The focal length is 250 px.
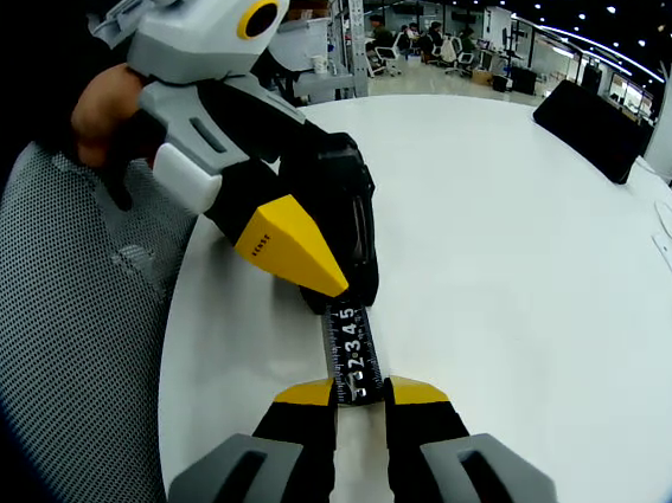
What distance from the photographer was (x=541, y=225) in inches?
6.61

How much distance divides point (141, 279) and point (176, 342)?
7.1 centimetres

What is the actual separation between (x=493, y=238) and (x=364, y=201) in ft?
0.402

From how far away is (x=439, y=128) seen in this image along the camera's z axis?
299mm

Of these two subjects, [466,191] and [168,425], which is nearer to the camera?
[168,425]

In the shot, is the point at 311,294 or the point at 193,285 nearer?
the point at 311,294

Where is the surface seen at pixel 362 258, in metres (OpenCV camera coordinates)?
(0.013, 0.003, 0.121)

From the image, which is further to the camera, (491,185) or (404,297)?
(491,185)

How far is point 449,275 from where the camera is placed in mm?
153

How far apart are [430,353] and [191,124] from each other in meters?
0.167

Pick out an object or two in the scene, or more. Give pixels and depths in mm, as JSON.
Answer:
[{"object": "case", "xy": [340, 225], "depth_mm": 112}]

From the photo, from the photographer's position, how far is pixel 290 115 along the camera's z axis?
0.491ft

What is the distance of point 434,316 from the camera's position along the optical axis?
13.7cm

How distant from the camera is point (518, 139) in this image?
276mm

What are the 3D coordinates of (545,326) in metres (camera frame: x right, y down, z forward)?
(0.135, 0.047, 0.116)

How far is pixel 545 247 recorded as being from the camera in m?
0.153

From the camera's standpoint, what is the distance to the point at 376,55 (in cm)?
307.3

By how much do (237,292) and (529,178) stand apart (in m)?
0.309
